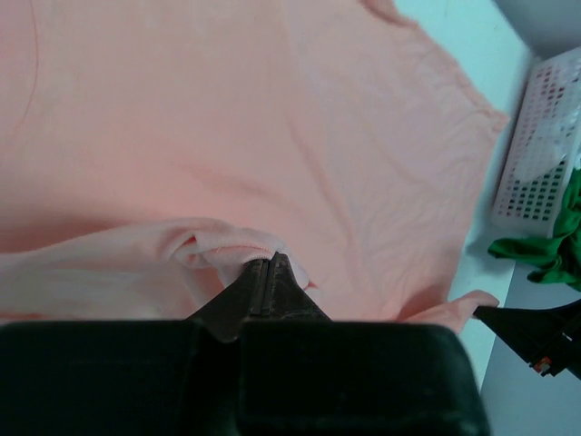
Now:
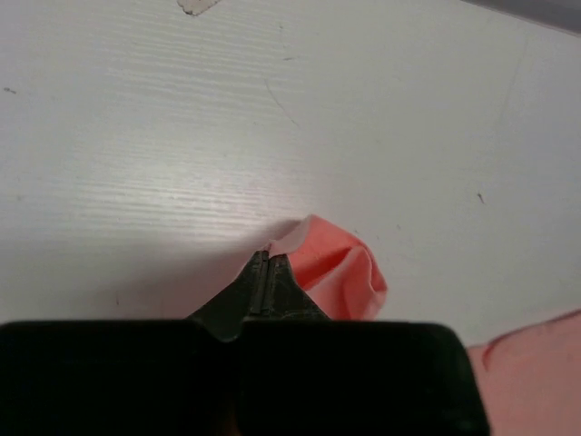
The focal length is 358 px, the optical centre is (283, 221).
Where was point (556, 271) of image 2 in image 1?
[391, 138]
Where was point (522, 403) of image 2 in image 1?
[339, 229]
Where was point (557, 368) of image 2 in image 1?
[371, 213]
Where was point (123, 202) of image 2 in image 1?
out of view
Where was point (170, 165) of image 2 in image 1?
out of view
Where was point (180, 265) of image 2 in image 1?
out of view
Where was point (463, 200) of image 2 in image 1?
[335, 38]
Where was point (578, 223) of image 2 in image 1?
[415, 109]
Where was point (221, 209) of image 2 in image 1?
out of view
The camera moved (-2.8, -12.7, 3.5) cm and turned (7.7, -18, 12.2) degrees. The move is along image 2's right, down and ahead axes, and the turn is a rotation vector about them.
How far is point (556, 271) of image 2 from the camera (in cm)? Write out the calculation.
Same point in image 1: (391, 138)
Lens distortion: small
Without the rotation = (391, 138) rotated by (-7.7, 18, -12.2) degrees = (506, 143)
Parallax in y = 143 - 271 = -128 px
Pixels from centre = 143 - 221 = -78 px
Depth = (focal length · move down - pixels from centre · move ahead) / parallax = (358 · (-12.7) - (-78) · 3.5) / (-128) = (-4546.6 - (-273)) / (-128) = -4273.6 / (-128) = 33.4 cm
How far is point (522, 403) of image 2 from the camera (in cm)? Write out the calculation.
Same point in image 1: (339, 229)
Lens distortion: small
Without the rotation = (339, 229) rotated by (-7.7, 18, -12.2) degrees = (471, 255)
Parallax in y = 255 - 403 = -148 px
Pixels from centre = 255 - 221 = 34 px
Depth = (focal length · move down - pixels from centre · move ahead) / parallax = (358 · (-12.7) - 34 · 3.5) / (-148) = (-4546.6 - 119) / (-148) = -4665.6 / (-148) = 31.5 cm
